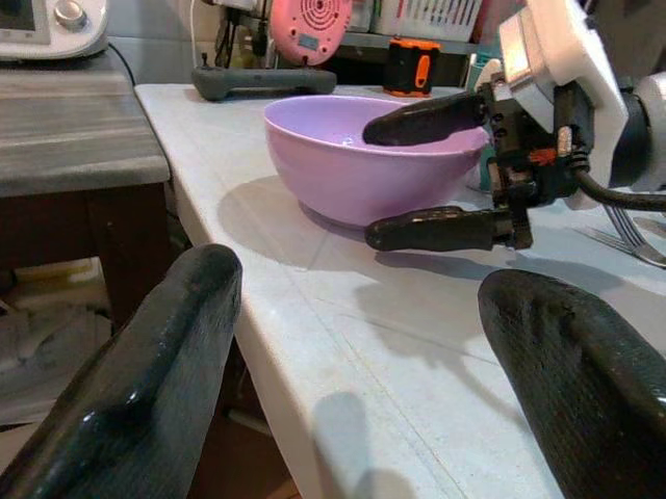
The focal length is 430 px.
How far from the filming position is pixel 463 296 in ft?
0.731

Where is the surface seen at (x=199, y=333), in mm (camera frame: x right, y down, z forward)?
(-23, 14, 71)

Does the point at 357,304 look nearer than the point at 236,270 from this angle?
No

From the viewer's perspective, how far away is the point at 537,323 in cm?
8.0

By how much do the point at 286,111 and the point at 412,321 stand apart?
17.8 centimetres

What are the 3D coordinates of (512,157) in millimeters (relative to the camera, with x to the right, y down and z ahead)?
(80, -42, 191)

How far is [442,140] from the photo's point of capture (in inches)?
10.47

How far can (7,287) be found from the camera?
84.6cm

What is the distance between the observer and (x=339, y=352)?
181mm

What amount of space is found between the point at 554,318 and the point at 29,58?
2.405ft

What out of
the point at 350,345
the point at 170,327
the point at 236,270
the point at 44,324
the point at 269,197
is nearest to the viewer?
the point at 170,327

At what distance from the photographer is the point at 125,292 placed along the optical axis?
1.352 feet

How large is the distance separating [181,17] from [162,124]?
614 millimetres

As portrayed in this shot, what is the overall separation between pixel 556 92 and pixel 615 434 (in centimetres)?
13.5

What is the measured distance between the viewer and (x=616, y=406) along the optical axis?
0.198ft

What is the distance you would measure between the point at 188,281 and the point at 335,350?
0.114 meters

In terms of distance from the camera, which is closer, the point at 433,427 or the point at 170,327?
the point at 170,327

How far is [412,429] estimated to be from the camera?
5.93 inches

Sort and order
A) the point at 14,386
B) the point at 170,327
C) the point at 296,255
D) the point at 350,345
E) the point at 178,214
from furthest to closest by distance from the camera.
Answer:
1. the point at 14,386
2. the point at 178,214
3. the point at 296,255
4. the point at 350,345
5. the point at 170,327

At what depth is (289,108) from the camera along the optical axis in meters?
0.301

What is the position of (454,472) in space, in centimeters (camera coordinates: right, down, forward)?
(3.9, 7.3, 13.8)

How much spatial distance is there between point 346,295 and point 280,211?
10.2cm

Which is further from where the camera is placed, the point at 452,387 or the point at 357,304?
the point at 357,304
